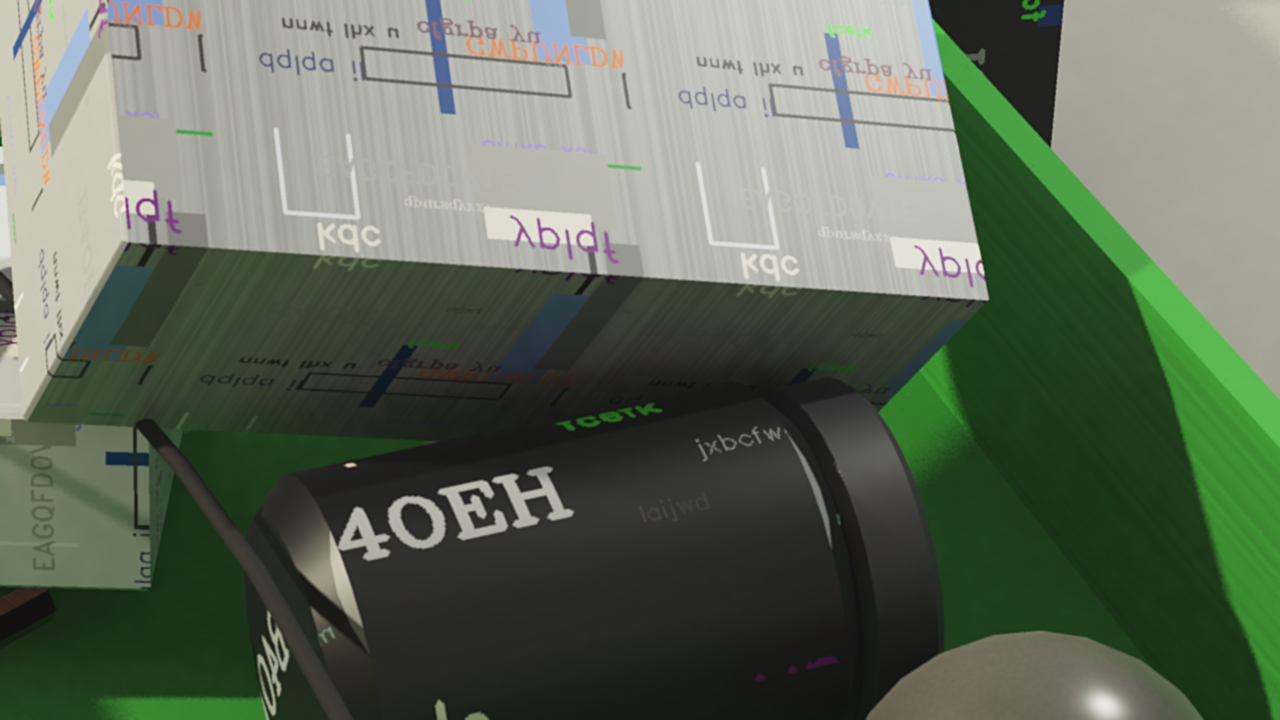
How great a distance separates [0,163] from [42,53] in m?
0.126

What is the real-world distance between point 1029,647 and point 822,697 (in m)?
0.047

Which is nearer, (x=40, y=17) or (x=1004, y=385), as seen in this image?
(x=40, y=17)

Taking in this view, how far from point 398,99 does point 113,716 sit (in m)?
0.133

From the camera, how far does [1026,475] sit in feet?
2.416

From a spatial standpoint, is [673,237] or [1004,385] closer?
[673,237]

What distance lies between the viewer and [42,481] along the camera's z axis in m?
0.664

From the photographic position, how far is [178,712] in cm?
68.3

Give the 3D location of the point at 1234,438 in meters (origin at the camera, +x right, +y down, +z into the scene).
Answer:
(0.103, 0.014, 0.649)

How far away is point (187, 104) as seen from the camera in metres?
0.612

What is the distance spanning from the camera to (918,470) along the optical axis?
74.9 centimetres

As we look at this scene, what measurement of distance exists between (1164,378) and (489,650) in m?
0.140

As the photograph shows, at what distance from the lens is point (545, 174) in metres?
0.633

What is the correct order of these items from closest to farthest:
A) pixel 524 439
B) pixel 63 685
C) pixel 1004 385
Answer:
pixel 524 439 → pixel 63 685 → pixel 1004 385

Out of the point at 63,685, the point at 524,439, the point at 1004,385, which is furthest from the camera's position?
the point at 1004,385

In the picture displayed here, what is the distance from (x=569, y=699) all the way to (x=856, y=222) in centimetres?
10.2

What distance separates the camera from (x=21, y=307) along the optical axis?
652 millimetres

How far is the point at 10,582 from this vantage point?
67.2 centimetres

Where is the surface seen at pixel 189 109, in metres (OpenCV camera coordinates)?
(-0.073, -0.041, 0.611)

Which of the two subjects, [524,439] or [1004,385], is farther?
[1004,385]

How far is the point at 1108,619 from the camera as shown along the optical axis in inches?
27.96

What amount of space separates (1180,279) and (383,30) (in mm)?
244

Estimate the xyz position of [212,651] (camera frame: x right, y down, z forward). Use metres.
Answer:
(-0.080, 0.054, 0.698)
